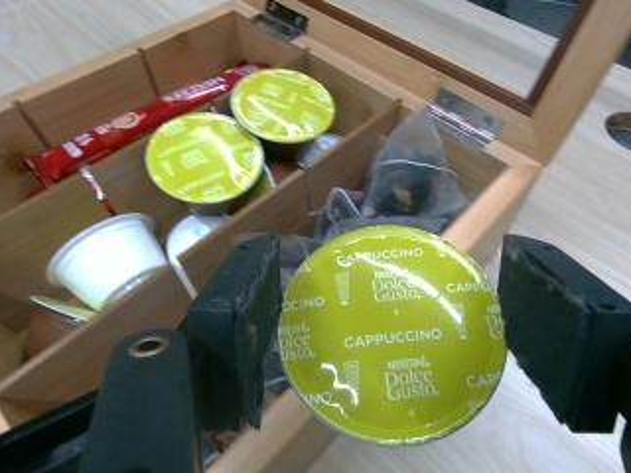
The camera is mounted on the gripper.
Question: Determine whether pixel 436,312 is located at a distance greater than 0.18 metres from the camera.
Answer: no

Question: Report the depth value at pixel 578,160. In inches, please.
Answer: The camera is 11.7 inches from pixel 578,160.

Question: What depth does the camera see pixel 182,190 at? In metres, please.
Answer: Around 0.198 metres.

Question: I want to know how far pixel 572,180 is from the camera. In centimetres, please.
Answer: 28.6 centimetres.

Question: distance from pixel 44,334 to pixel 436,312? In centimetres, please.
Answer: Straight line: 17.4 centimetres.

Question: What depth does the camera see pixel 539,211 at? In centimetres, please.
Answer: 27.1 centimetres, roughly.

